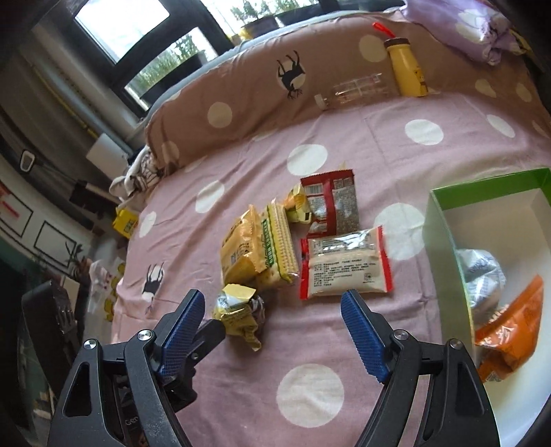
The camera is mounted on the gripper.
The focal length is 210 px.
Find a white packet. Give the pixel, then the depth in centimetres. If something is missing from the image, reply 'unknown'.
<346, 266>, 20.4 centimeters
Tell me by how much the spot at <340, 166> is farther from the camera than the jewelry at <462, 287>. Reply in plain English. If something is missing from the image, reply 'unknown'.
unknown
